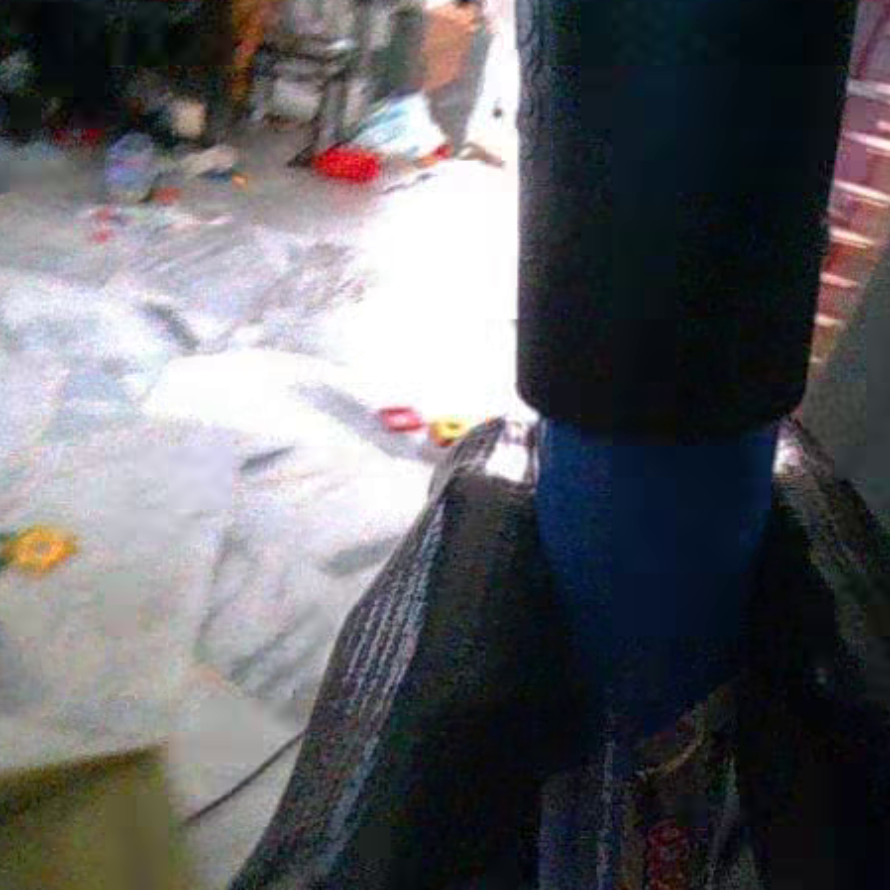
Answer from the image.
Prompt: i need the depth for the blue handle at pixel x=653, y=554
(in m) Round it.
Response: 0.06 m

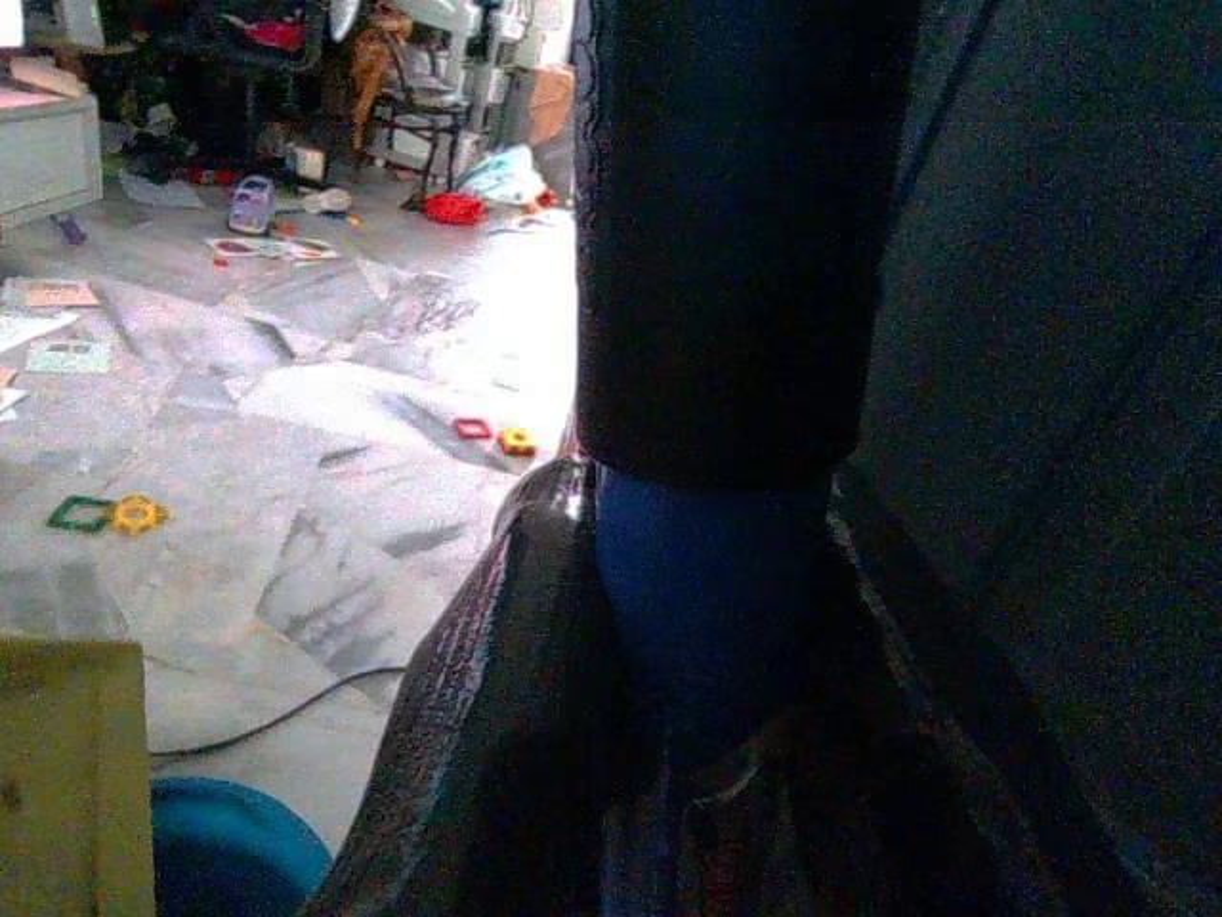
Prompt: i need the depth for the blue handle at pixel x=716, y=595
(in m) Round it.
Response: 0.06 m

